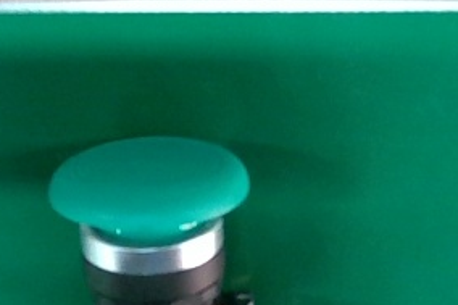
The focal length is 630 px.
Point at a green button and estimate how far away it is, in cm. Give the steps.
Pixel: (141, 191)
Opposite edges: (50, 191), (247, 191)
Apparent span = 247 - 50 = 197 px
Real span ≈ 3.9 cm
Depth = focal length * real span / apparent span = 630 * 3.9 / 197 = 12.5 cm
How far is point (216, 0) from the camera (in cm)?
19.6
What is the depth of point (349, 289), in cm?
14.5
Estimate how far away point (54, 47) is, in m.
0.130
